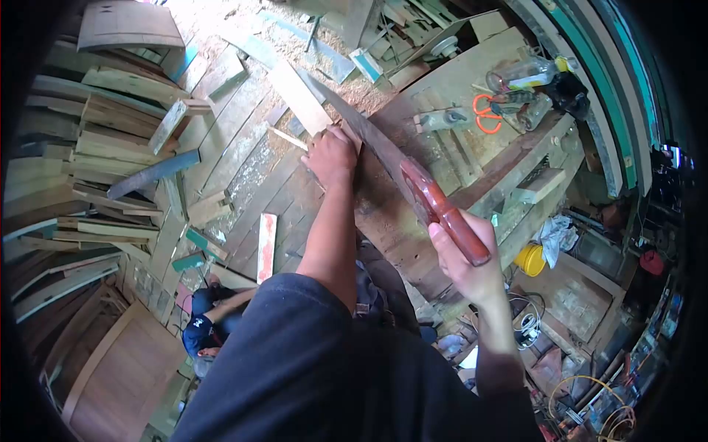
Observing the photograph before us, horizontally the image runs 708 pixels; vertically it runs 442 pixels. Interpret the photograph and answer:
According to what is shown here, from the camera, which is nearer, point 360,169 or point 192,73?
point 360,169

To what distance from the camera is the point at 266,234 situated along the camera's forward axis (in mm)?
1347

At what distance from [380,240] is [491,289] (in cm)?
35.0

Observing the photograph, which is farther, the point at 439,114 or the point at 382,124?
the point at 382,124

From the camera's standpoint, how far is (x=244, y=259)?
1420 mm

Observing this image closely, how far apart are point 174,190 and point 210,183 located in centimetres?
29.3

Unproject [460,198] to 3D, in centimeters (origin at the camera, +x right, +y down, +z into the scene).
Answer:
(24.7, -6.3, 46.7)

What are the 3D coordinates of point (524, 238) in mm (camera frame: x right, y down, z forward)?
(576, 43, 589)

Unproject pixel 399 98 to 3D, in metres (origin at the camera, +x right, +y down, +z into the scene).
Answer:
(0.108, -0.288, 0.444)

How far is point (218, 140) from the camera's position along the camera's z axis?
115.8 cm

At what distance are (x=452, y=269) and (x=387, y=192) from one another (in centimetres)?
32.4

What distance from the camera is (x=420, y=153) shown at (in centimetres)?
47.9

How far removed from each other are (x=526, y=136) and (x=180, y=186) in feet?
5.910

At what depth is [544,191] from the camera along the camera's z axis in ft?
1.440

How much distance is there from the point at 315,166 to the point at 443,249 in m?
0.315

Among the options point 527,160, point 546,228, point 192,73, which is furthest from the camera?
point 546,228

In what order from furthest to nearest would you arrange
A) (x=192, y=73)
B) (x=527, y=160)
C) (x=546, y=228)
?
(x=546, y=228) → (x=192, y=73) → (x=527, y=160)

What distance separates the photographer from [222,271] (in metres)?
1.405

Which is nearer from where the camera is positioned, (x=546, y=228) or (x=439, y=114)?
(x=439, y=114)

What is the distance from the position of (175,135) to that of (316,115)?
931mm

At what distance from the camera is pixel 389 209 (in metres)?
0.511

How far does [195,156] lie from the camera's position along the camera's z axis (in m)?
1.158

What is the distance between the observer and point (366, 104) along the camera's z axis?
1112 millimetres
